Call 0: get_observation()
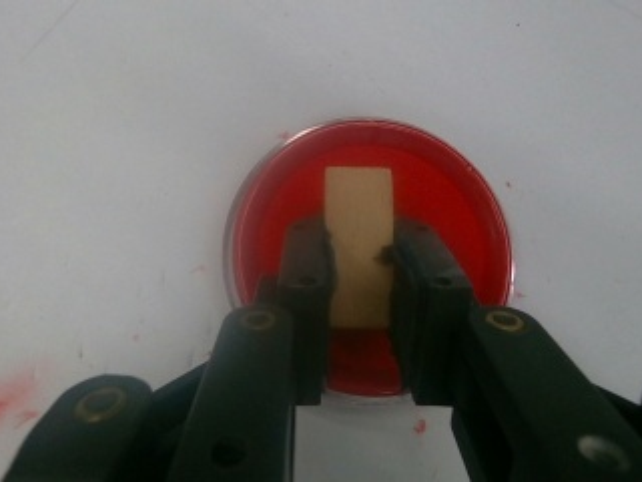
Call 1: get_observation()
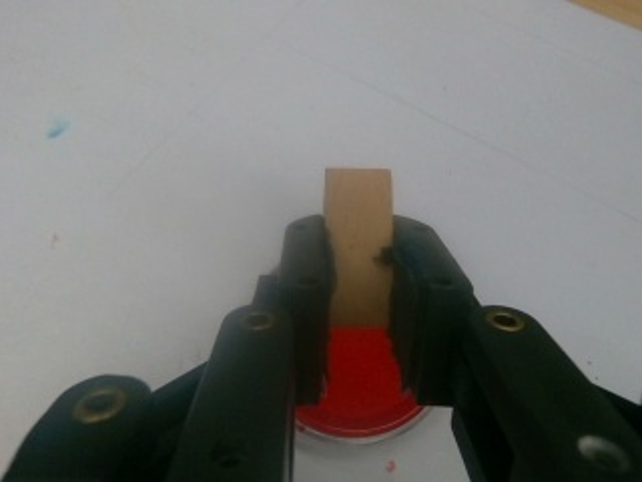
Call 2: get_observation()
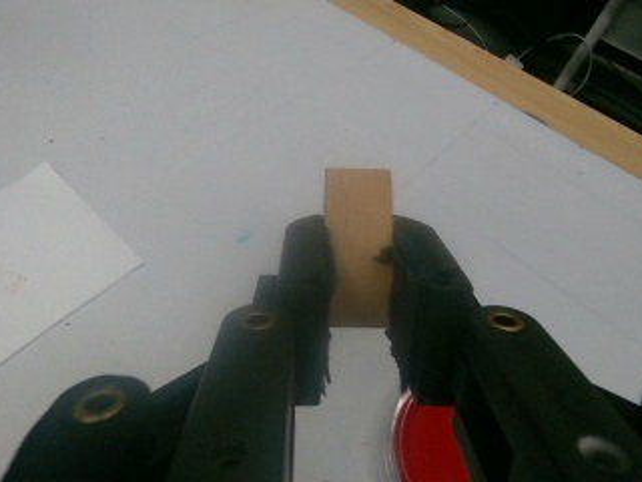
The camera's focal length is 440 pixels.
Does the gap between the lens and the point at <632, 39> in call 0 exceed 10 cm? Yes.
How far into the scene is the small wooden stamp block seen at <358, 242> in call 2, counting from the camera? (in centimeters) The photo places the small wooden stamp block seen at <358, 242> in call 2 at a depth of 9.6 cm.
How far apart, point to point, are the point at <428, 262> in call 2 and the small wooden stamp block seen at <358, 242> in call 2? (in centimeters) The Euclidean distance from the point at <428, 262> in call 2 to the small wooden stamp block seen at <358, 242> in call 2 measures 1.8 cm.
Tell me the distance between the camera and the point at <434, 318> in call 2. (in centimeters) The distance between the lens and the point at <434, 318> in call 2 is 7.5 cm.
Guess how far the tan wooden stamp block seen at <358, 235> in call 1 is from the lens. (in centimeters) Along the camera's viewing axis, the tan wooden stamp block seen at <358, 235> in call 1 is 9.6 cm out.
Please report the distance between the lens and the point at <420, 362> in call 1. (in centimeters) The camera is separated from the point at <420, 362> in call 1 by 7.8 cm.
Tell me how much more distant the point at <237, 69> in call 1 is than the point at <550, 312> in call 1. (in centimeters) The extra depth of the point at <237, 69> in call 1 over the point at <550, 312> in call 1 is 4.5 cm.
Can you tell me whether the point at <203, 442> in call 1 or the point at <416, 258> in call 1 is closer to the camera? Between the point at <416, 258> in call 1 and the point at <203, 442> in call 1, the nearer to the camera turns out to be the point at <203, 442> in call 1.
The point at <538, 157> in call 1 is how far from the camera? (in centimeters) The distance from the camera to the point at <538, 157> in call 1 comes out to 23.7 cm.
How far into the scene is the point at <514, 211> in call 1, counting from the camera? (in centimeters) The camera sees the point at <514, 211> in call 1 at a depth of 21.9 cm.
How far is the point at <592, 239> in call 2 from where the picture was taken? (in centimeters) Seen from the camera, the point at <592, 239> in call 2 lies at a depth of 31.3 cm.
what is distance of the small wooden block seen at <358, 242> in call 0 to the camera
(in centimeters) The small wooden block seen at <358, 242> in call 0 lies at roughly 9.4 cm from the camera.
